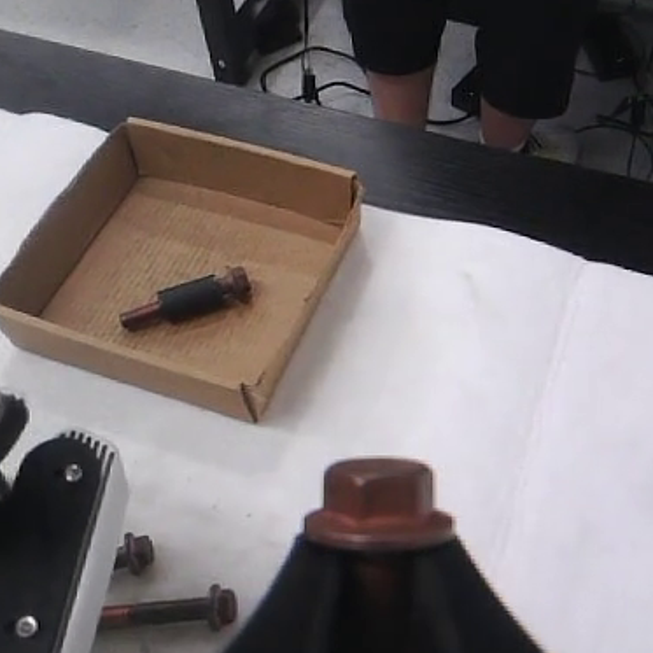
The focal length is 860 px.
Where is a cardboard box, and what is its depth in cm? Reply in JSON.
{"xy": [238, 167], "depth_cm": 52.1}
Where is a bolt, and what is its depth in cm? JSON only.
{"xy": [377, 498], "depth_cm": 11.0}
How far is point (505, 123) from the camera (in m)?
1.209
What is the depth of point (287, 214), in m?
0.532
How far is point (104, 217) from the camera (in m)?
0.528
